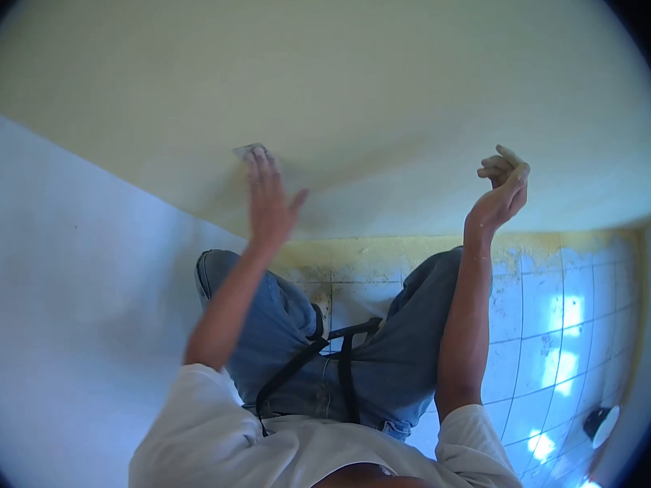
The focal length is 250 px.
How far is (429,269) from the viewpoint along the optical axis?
0.446 meters

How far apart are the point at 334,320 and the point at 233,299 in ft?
2.380

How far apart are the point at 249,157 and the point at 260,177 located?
0.148 feet

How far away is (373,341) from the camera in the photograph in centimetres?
45.8

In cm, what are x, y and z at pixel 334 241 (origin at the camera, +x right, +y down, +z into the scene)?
(4.1, -1.2, 110.6)

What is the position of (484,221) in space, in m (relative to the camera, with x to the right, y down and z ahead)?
(0.219, -0.031, 0.292)

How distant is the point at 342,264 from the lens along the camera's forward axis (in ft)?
3.506

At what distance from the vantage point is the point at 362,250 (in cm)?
106.8

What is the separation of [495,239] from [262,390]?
1079mm

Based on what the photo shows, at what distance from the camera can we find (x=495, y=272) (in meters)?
0.902

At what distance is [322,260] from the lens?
1088 mm

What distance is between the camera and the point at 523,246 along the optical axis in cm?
88.5

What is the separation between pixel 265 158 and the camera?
43.4 cm

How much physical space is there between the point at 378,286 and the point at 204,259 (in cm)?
72.0

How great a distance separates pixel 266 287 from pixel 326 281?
541 mm

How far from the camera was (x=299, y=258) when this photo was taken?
111.8cm

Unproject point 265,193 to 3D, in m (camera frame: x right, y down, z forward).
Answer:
(-0.113, -0.096, 0.456)

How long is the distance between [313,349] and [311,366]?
0.035 m
